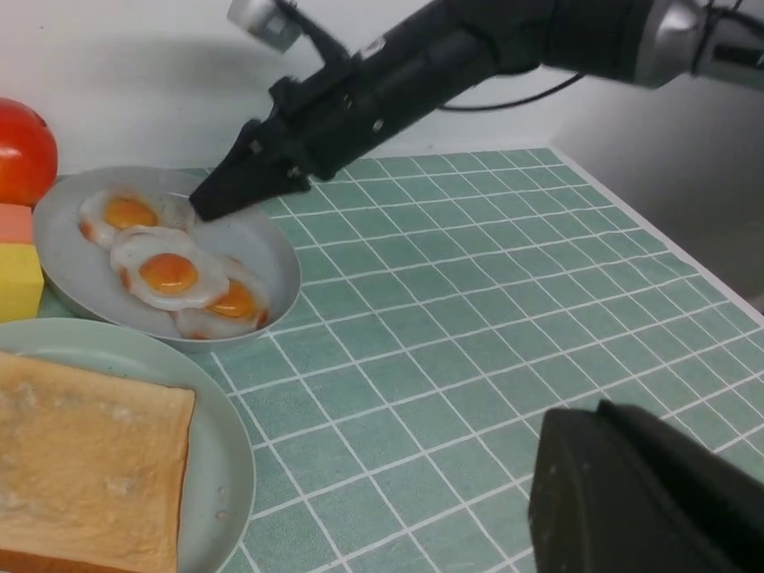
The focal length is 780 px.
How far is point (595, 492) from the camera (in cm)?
9.3
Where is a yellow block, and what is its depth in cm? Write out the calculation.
Location: (7, 278)
Edge pixels: (5, 243), (5, 321)
Apparent size = 321 - 243 = 78 px
Physical size ≈ 4.5 cm
Distance from the camera = focal length · physical size / apparent size = 780 · 4.5 / 78 = 45.0 cm
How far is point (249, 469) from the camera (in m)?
0.420
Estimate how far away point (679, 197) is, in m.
1.187
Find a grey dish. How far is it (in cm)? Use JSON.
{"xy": [242, 236], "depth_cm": 58.7}
